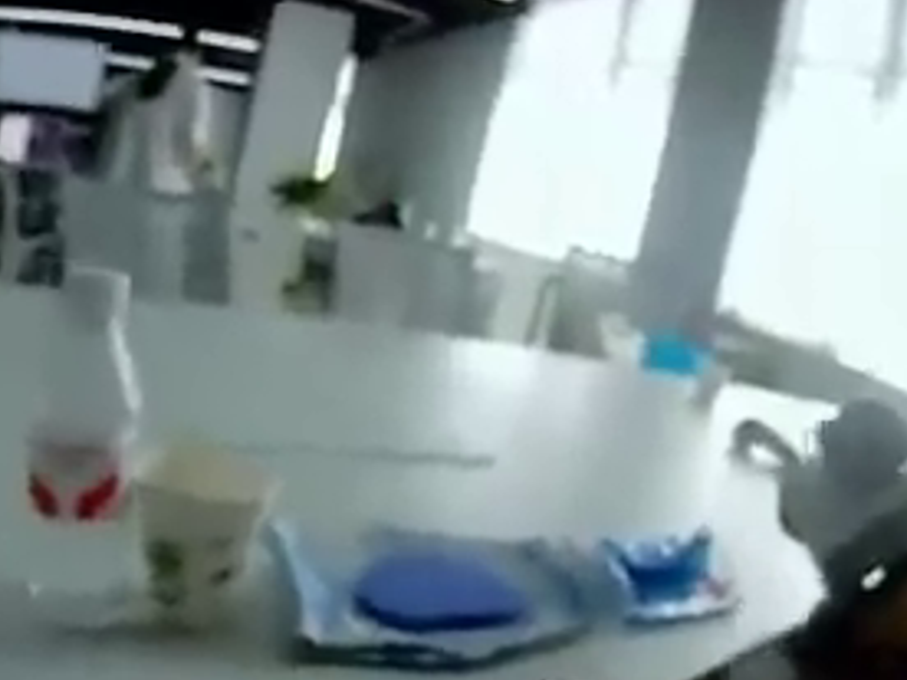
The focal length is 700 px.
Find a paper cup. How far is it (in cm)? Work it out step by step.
Position in the image: (208, 477)
Edges: (159, 604), (219, 451)
Span in pixels = sqrt((219 - 159)^2 + (604 - 451)^2) = 164 px
Actual span: about 8.7 cm
Depth = focal length * actual span / span in pixels = 700 * 8.7 / 164 = 37.1 cm
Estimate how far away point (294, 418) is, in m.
0.697
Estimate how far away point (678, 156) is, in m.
3.029
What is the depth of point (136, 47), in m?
4.843
